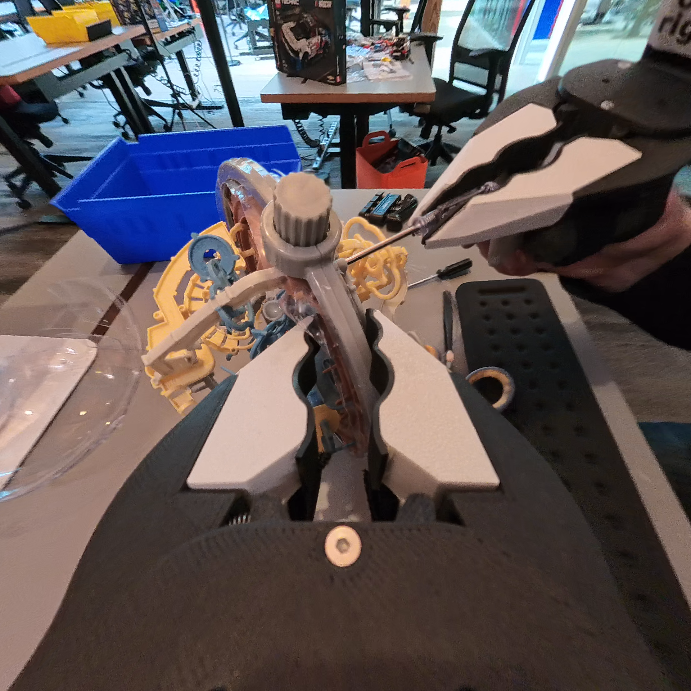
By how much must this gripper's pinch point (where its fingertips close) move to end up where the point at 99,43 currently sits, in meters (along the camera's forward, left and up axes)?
(1.483, 1.389, 1.688)

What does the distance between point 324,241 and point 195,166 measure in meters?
0.55

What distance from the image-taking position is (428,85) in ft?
4.11

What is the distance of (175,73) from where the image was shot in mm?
3015

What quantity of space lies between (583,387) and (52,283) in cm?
67.8

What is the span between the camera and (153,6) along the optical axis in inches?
80.53

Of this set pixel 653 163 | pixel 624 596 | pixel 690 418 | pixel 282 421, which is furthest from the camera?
pixel 690 418

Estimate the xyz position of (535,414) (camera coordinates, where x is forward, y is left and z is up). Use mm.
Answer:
(255, -167, -61)

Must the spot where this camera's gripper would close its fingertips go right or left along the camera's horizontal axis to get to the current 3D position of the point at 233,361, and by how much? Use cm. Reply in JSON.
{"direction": "left", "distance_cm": 12.5}

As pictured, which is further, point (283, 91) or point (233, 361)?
point (283, 91)

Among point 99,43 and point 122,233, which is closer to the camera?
point 122,233

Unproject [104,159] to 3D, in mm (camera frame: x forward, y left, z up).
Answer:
(438, 365, 281)

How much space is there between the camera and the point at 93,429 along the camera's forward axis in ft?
0.95

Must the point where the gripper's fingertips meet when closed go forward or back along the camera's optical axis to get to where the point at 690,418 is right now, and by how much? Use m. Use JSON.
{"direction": "forward", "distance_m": 0.876}

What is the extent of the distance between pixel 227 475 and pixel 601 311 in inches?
68.85

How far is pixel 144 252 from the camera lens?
0.42 m

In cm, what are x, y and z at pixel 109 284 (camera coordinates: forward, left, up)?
(41.7, 34.0, 8.7)

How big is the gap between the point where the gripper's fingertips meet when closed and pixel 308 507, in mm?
169

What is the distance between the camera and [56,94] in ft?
4.87

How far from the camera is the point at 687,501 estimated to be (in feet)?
1.06

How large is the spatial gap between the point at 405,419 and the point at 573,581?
41 millimetres

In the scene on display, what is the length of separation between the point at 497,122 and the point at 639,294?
0.616ft

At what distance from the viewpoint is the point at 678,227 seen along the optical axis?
181mm

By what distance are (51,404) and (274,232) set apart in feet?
1.19

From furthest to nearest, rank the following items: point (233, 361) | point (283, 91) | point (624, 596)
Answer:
1. point (283, 91)
2. point (233, 361)
3. point (624, 596)

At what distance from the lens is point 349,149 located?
1.44 meters
